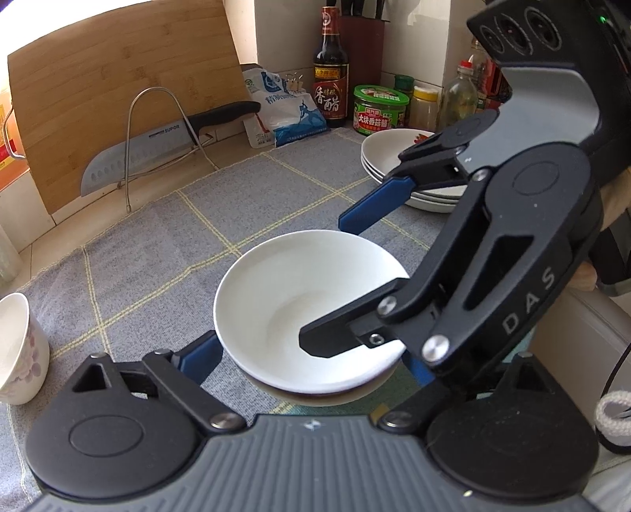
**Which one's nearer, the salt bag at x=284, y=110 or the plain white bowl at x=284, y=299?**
The plain white bowl.

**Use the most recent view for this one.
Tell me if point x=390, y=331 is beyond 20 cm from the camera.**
No.

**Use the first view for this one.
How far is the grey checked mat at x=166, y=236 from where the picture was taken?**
30.3 cm.

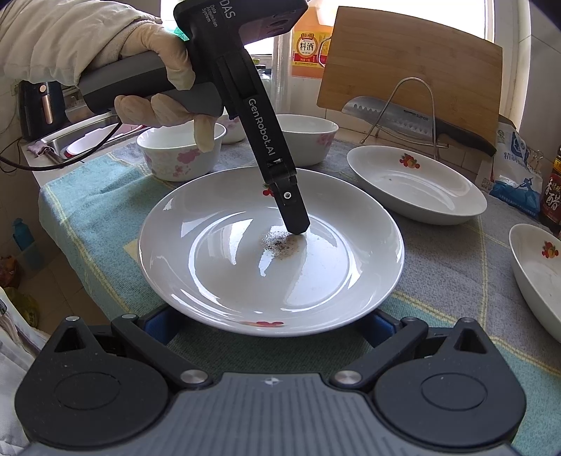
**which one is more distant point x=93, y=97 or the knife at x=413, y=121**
The knife at x=413, y=121.

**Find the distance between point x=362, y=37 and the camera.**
37.8 cm.

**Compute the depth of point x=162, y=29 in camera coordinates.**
13.2 cm.

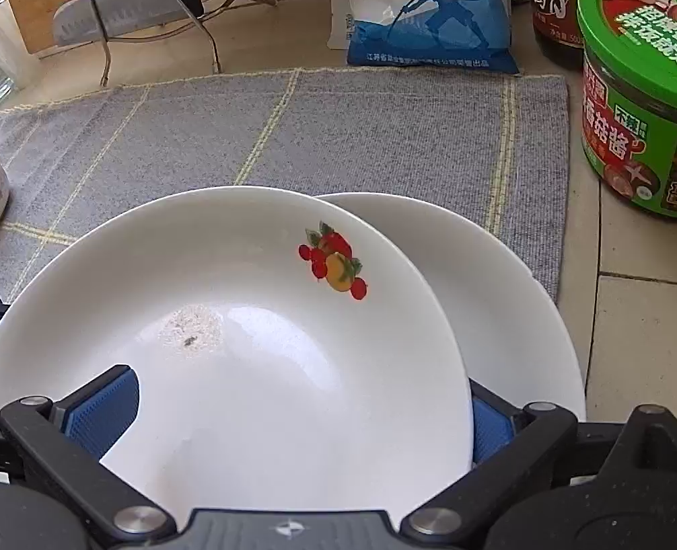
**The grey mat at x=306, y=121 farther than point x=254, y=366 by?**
13.4 cm.

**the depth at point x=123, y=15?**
36.2 cm.

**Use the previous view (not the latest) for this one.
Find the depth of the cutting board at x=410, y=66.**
35.6 cm.

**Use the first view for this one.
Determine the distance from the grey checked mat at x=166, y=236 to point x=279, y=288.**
19.3 cm.

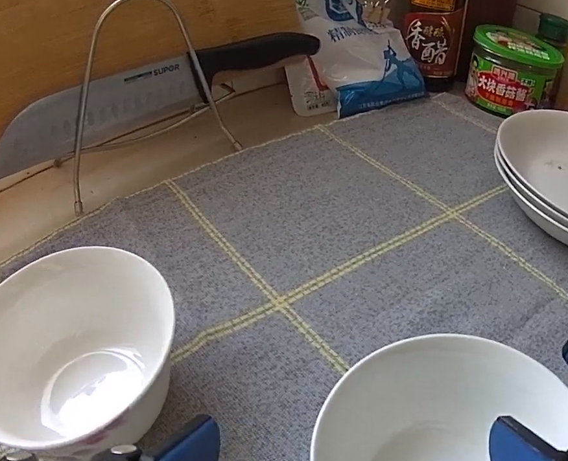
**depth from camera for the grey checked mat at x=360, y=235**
32.0 cm.

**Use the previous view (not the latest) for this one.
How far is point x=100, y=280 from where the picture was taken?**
17.2 cm.

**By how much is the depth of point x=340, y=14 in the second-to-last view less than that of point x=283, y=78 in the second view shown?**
17.3 cm.

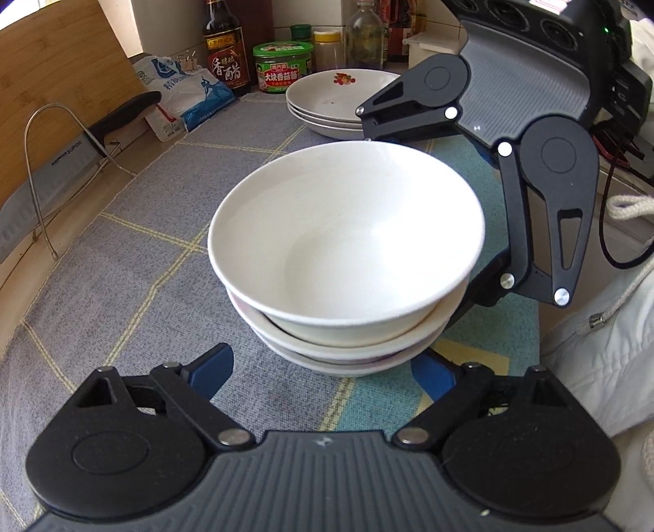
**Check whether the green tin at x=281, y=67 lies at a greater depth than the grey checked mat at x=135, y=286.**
Yes.

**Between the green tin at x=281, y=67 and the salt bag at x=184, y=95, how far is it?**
16.2 cm.

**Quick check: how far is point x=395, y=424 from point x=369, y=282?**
8.1 cm.

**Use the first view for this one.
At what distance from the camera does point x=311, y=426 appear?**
5.8 cm.

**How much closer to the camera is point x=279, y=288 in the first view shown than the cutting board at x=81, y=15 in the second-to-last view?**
14.0 cm.

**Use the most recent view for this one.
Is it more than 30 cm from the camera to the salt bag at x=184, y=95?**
Yes.

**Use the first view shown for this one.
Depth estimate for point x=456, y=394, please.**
7.0 cm.

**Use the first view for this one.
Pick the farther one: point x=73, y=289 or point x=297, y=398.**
Point x=73, y=289.

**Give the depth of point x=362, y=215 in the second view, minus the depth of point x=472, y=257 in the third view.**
2.7 cm.

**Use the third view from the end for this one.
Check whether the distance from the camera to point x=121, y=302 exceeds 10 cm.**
Yes.

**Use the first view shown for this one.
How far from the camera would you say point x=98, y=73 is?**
24.9 cm.

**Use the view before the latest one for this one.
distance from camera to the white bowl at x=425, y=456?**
16.3 cm.

